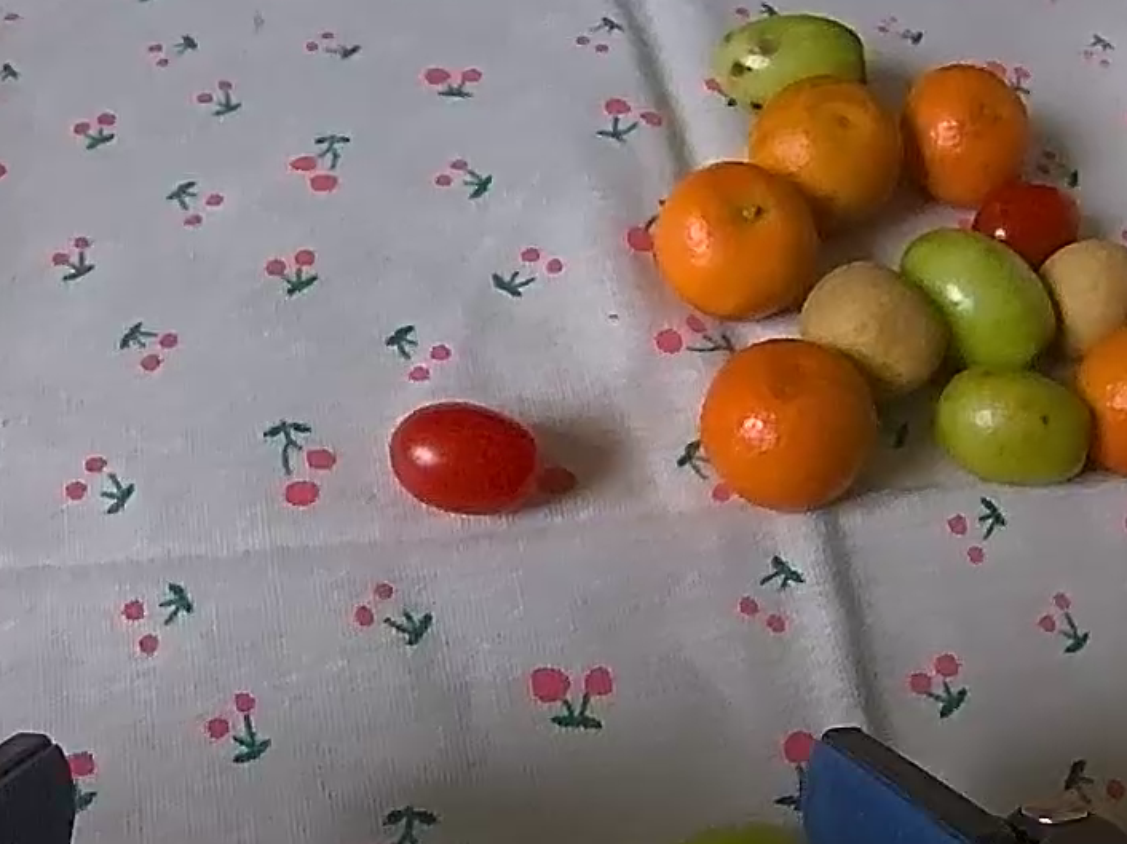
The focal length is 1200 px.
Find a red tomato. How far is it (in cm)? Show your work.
Pixel: (460, 460)
Opposite edges: (390, 457), (538, 457)
Apparent span = 538 - 390 = 148 px
Real span ≈ 2.6 cm
Depth = focal length × real span / apparent span = 1200 × 2.6 / 148 = 21.1 cm
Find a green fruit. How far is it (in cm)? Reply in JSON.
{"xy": [984, 287], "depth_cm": 21.8}
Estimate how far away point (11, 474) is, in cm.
21.8
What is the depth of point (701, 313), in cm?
23.8
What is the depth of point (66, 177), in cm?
26.0
